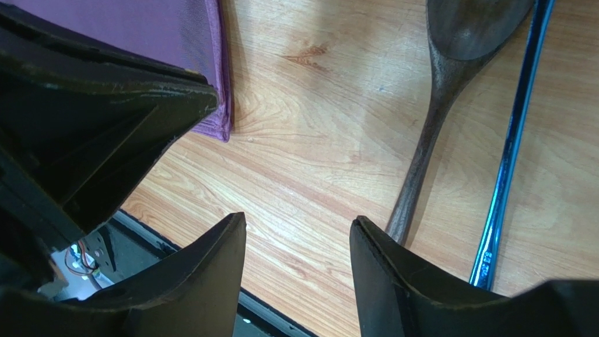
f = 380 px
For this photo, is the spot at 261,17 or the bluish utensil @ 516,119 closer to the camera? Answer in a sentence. The closer one is the bluish utensil @ 516,119.
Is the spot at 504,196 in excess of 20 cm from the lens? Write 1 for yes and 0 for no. 0
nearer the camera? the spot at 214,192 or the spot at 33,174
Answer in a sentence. The spot at 33,174 is closer.
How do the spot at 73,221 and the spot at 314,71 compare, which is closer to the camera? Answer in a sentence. The spot at 73,221 is nearer the lens.
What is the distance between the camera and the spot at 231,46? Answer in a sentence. It's 20.0 cm away.
